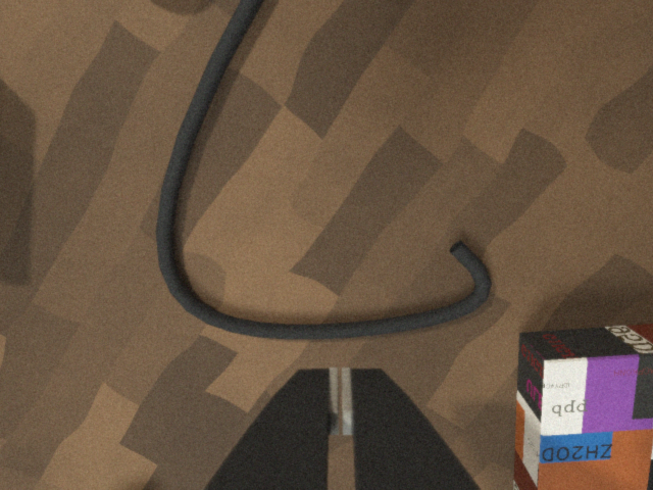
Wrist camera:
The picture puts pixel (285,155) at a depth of 17.1cm.
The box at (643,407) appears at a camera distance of 16.8cm.
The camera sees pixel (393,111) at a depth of 16.5cm.
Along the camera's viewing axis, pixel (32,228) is 18.0cm out.
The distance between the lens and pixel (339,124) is 16.7cm.
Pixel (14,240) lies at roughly 18.2cm from the camera.
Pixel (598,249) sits 17.8cm from the camera.
